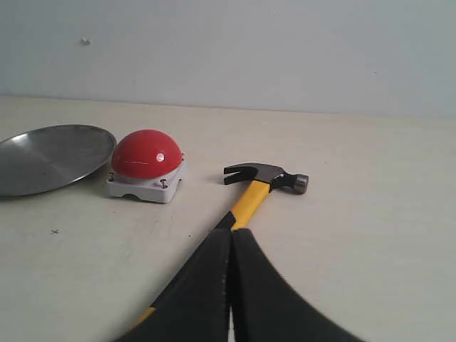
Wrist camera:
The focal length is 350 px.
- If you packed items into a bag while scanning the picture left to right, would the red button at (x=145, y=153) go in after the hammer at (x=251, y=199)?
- no
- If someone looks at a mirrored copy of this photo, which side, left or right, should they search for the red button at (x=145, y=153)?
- right
